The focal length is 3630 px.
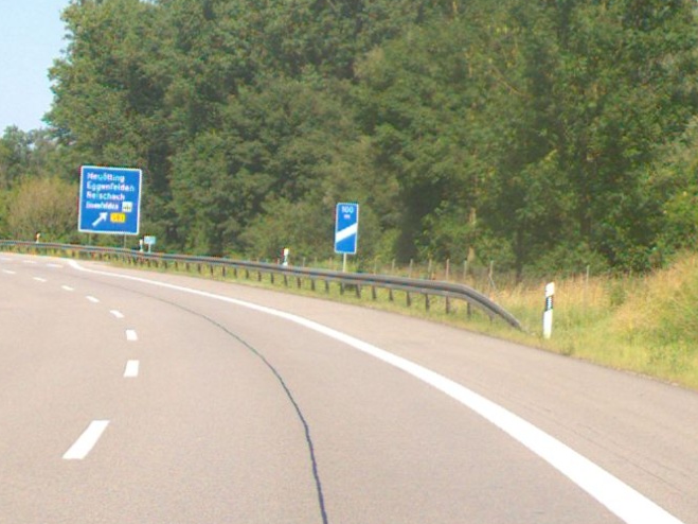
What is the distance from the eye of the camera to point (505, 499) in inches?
864

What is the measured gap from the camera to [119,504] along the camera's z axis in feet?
71.1

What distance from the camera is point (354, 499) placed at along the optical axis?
2189 cm

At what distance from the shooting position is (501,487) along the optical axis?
2310cm
